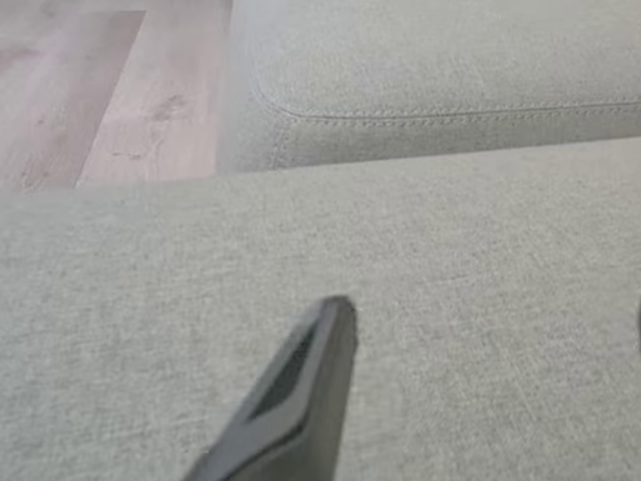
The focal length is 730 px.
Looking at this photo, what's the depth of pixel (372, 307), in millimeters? 201 millimeters
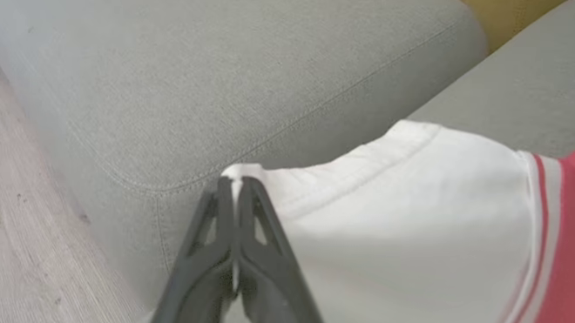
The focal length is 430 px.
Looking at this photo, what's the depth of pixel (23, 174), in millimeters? 968 millimeters
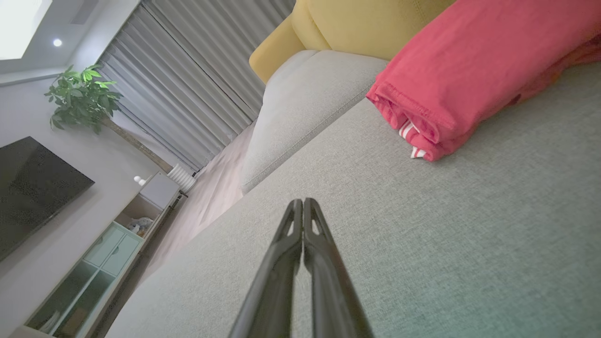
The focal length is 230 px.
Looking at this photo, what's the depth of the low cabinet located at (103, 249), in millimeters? 1862 millimeters
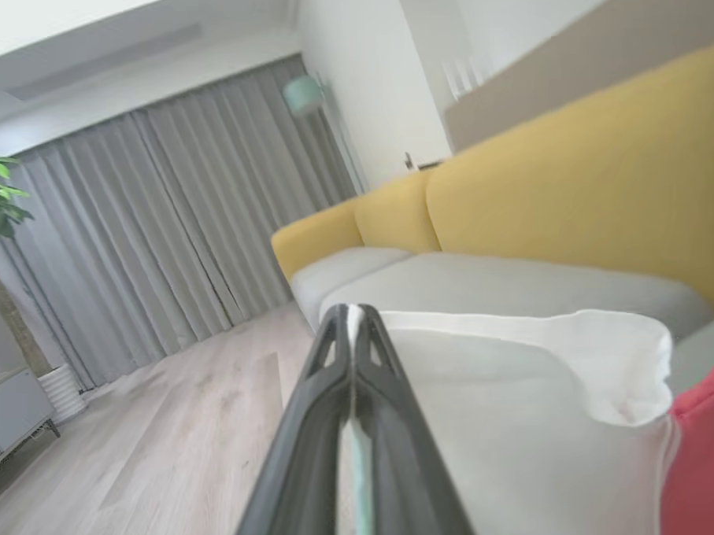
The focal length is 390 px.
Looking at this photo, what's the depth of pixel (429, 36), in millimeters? 1786 millimeters
